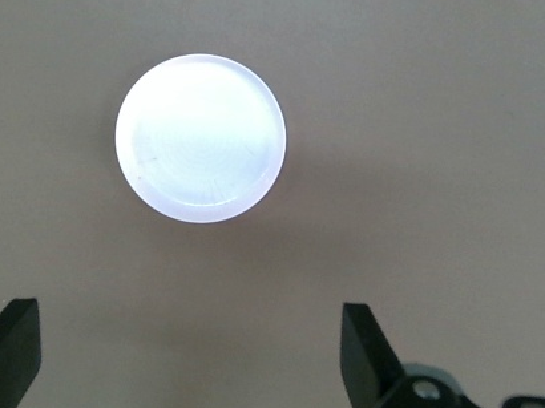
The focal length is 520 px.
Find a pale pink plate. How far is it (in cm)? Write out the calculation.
Pixel: (200, 140)
Endpoints: (114, 138), (286, 138)
Span in pixels = 286 - 114 = 172 px
Physical span ≈ 18.7 cm
Distance from the camera = focal length · physical span / span in pixels = 520 · 18.7 / 172 = 56.5 cm
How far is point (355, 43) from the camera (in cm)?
55.8
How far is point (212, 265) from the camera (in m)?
0.59
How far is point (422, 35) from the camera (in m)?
0.56
